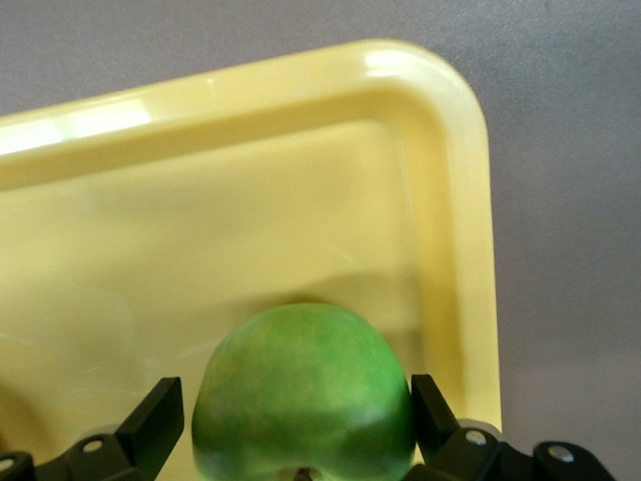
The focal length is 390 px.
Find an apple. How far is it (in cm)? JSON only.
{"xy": [303, 400], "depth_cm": 11.7}
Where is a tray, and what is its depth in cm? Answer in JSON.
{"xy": [172, 209], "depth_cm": 16.1}
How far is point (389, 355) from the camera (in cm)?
14.1
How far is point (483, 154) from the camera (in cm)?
12.5
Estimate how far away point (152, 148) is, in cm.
14.7
